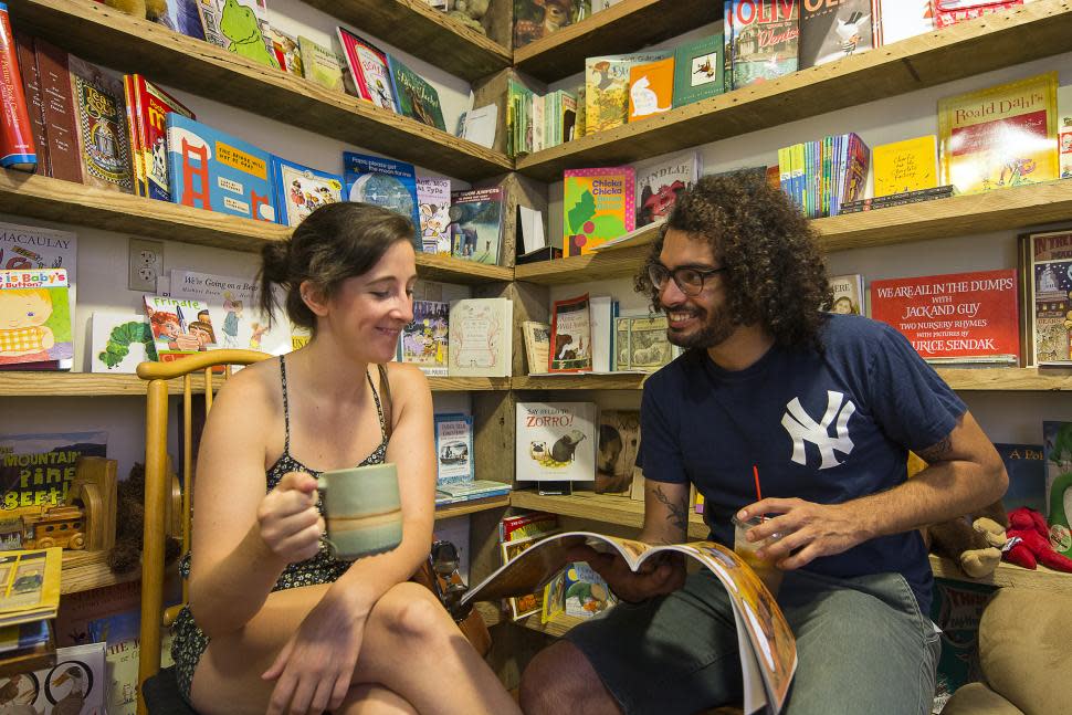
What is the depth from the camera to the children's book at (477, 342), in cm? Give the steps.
Edges: (481, 298), (482, 377)
Actual size across the view ≈ 29.1 cm
Size in pixels = √((482 − 481)² + (377 − 298)²) = 79 px
Focal length ≈ 650 px
Distance = focal length × actual size ÷ size in pixels = 650 × 29.1 ÷ 79 = 239.4 cm
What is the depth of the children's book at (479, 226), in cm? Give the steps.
Edges: (476, 189), (477, 262)
Actual size across the view ≈ 28.0 cm
Size in pixels = √((477 − 476)² + (262 − 189)²) = 73 px
Distance = focal length × actual size ÷ size in pixels = 650 × 28.0 ÷ 73 = 249.3 cm
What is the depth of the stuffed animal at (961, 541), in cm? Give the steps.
Edges: (925, 536), (1007, 536)
Actual size across the view ≈ 18.4 cm
Size in pixels = 1007 − 925 = 82 px
Distance = focal length × actual size ÷ size in pixels = 650 × 18.4 ÷ 82 = 145.9 cm
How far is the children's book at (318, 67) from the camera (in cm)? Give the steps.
Edges: (299, 36), (344, 92)
Actual size across the view ≈ 23.0 cm
Size in pixels = √((344 − 299)² + (92 − 36)²) = 72 px
Distance = focal length × actual size ÷ size in pixels = 650 × 23.0 ÷ 72 = 207.6 cm
